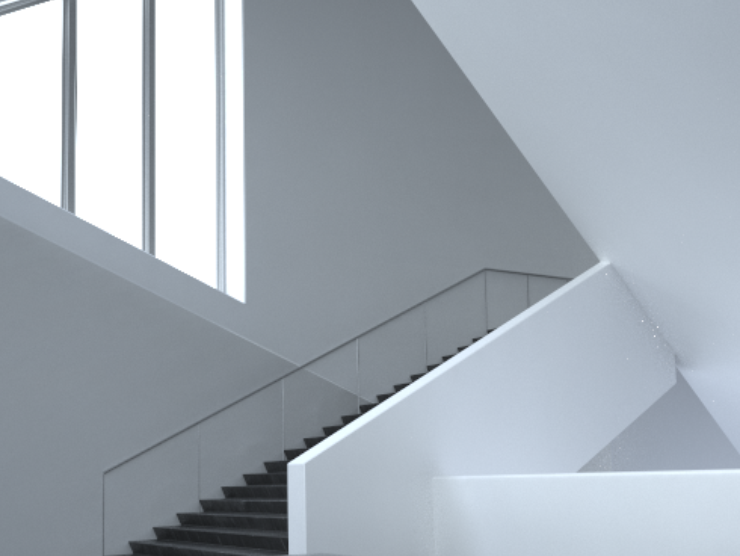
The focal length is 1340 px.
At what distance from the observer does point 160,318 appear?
19.3 m

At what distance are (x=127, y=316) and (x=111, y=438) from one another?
1699mm

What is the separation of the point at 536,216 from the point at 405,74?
12.8ft

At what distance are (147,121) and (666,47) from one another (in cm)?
1042

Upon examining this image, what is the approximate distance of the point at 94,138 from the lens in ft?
64.7

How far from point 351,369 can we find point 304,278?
166 cm

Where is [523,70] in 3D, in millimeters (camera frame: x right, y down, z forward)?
(1621, -2197, 14090)

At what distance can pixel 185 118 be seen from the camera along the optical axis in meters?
20.8

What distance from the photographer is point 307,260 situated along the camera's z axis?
21.2 meters

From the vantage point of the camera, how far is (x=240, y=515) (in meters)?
16.7

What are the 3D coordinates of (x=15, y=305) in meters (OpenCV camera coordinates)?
(-4.56, 0.36, 17.96)

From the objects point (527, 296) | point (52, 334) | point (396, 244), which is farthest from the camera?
point (527, 296)

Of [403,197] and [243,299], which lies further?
[403,197]

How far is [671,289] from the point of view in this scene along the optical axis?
16.2 m

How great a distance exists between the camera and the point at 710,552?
964 cm

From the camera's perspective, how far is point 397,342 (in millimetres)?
22267

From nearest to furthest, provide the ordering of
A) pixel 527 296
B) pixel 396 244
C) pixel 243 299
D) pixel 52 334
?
pixel 52 334, pixel 243 299, pixel 396 244, pixel 527 296

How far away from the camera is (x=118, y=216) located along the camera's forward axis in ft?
65.0

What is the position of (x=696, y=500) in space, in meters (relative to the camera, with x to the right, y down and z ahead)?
(2.44, 1.67, 9.82)

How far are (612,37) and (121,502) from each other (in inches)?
394

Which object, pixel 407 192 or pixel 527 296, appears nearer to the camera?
pixel 407 192

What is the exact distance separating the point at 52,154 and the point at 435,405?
8.00 m

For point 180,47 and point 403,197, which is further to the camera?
point 403,197
